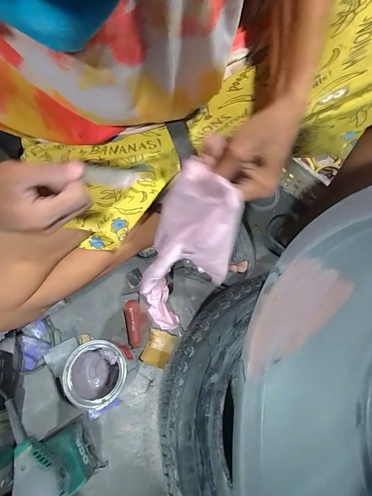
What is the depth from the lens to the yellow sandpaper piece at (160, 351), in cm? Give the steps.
Opposite edges: (165, 331), (151, 366)
Physical span across the line of sight ~ 8.1 cm
Span in pixels = sqrt((165 - 151)**2 + (366 - 331)**2) = 38 px
Focal length ~ 260 px
Distance = focal length * physical span / span in pixels = 260 * 8.1 / 38 = 55.4 cm
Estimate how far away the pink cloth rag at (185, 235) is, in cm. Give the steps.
Opposite edges: (208, 166), (162, 330)
Physical span across the line of sight ~ 25.5 cm
Span in pixels = sqrt((208 - 162)**2 + (330 - 166)**2) = 170 px
Distance = focal length * physical span / span in pixels = 260 * 25.5 / 170 = 39.0 cm
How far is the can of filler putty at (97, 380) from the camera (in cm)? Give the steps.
Opposite edges: (93, 339), (93, 410)
Physical span across the line of sight ~ 13.3 cm
Span in pixels = 410 - 339 = 71 px
Distance = focal length * physical span / span in pixels = 260 * 13.3 / 71 = 48.7 cm
